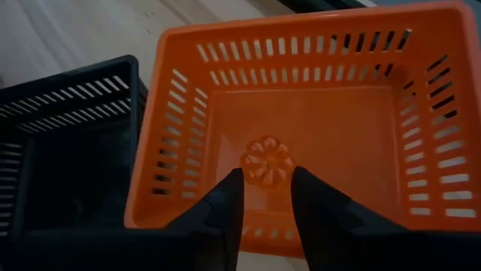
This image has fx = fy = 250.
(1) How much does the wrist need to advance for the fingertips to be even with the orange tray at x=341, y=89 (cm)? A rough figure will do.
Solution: 7 centimeters
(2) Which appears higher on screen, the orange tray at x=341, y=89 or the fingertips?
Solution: the orange tray at x=341, y=89
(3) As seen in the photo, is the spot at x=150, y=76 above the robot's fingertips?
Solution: yes
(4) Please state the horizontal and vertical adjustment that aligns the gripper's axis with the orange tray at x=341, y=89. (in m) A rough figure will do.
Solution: right 0.06 meters, up 0.03 meters
